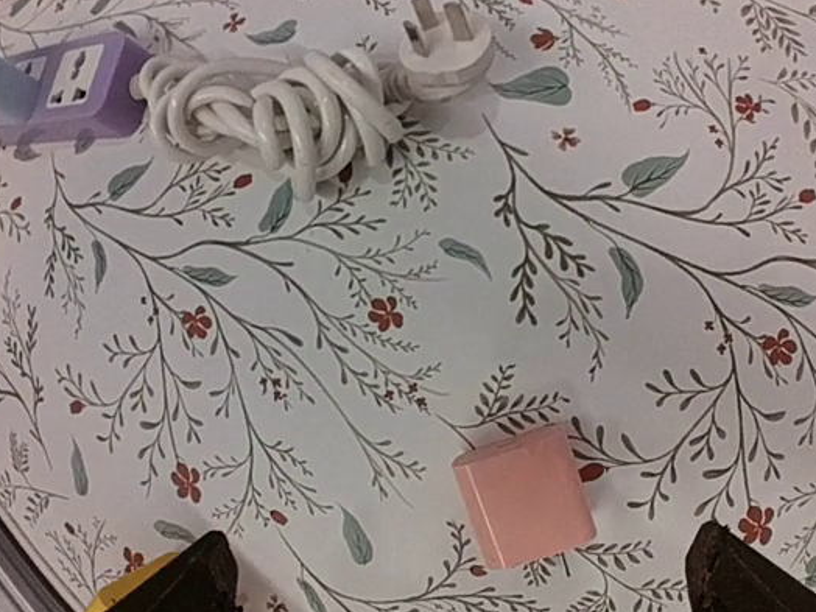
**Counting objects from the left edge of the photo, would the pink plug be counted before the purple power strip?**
no

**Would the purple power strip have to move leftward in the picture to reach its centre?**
no

